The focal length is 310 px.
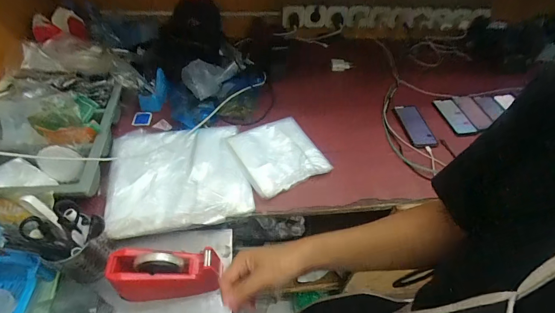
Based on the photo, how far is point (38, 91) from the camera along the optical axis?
711 millimetres

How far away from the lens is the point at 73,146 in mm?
686

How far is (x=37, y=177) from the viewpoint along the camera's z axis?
2.279ft

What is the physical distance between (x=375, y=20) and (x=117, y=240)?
39.53 inches

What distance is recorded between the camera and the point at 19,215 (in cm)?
55.4

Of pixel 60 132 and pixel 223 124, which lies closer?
pixel 60 132

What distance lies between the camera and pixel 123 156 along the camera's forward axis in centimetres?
74.8

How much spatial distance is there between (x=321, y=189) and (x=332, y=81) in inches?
22.78

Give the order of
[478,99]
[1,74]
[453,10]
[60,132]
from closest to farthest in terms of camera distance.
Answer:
[60,132] < [1,74] < [478,99] < [453,10]

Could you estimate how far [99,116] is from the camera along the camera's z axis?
0.76m

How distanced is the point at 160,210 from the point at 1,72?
1.766 feet

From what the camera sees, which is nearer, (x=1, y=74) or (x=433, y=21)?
(x=1, y=74)

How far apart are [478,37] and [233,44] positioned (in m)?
0.89

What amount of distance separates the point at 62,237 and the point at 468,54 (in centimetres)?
133.5

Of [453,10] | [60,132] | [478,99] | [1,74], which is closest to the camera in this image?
[60,132]

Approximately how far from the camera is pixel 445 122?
93.3 centimetres

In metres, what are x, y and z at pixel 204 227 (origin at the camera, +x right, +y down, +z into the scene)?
(-0.167, 0.162, 0.698)

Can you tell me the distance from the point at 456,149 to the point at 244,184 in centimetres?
59.4

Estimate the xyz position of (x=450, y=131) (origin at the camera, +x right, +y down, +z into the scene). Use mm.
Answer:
(510, -75, 906)

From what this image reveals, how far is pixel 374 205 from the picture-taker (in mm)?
752

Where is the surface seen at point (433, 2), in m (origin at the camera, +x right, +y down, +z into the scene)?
(0.534, -0.527, 1.054)

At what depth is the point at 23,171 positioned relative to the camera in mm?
683

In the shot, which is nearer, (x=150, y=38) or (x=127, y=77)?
(x=127, y=77)
